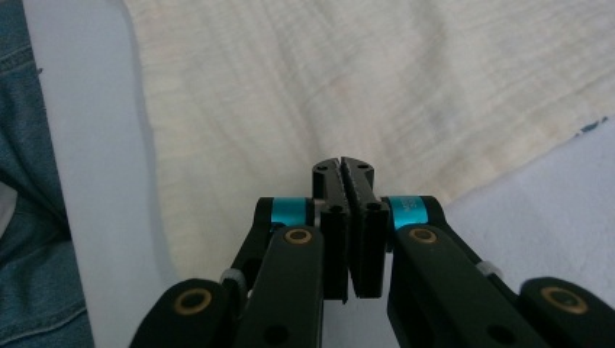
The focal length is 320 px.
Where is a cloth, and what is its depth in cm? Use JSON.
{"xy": [438, 89], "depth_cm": 12.8}
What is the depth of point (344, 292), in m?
0.08
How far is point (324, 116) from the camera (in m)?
0.13
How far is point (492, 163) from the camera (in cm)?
11.6
